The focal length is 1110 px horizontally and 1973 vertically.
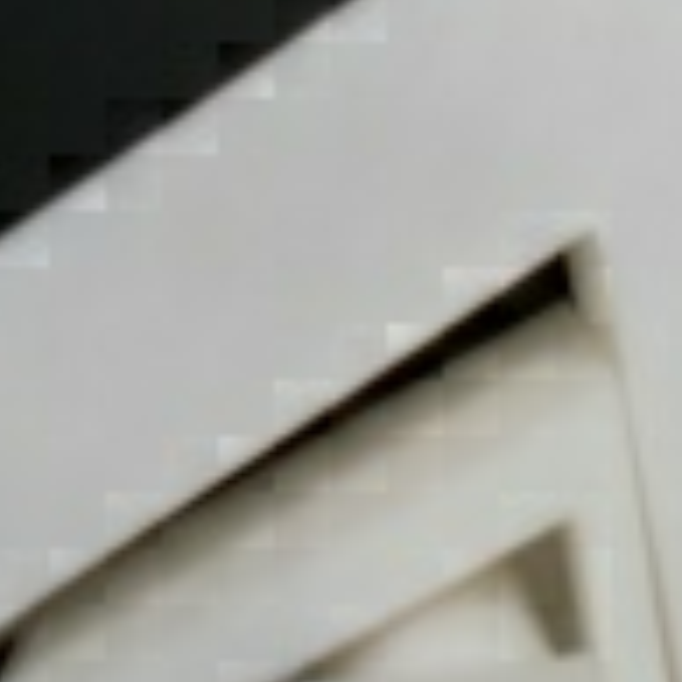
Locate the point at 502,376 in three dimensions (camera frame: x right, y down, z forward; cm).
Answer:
(1.6, 0.2, 11.2)

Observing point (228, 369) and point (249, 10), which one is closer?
point (228, 369)

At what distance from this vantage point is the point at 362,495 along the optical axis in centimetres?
11.1

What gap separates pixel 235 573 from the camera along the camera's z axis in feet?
0.365

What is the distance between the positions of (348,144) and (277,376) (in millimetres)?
14

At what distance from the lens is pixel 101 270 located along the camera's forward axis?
0.356 feet

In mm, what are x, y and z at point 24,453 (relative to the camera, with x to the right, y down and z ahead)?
(-31, 6, 110)

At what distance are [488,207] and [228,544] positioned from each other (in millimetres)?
33

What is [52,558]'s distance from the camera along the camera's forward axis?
0.363 feet

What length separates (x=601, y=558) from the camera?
10.9cm

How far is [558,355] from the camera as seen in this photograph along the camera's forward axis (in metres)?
0.110

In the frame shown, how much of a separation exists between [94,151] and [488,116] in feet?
0.175

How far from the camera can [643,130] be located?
105 mm

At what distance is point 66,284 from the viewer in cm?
10.9

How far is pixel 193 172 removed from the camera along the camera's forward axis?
0.352ft

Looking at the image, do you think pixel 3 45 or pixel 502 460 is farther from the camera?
pixel 3 45

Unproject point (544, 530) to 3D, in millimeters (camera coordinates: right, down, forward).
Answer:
(22, 12, 119)

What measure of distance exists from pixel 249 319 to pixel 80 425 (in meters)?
0.017

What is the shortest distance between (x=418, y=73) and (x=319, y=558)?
28 mm

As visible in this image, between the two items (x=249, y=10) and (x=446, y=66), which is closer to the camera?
(x=446, y=66)
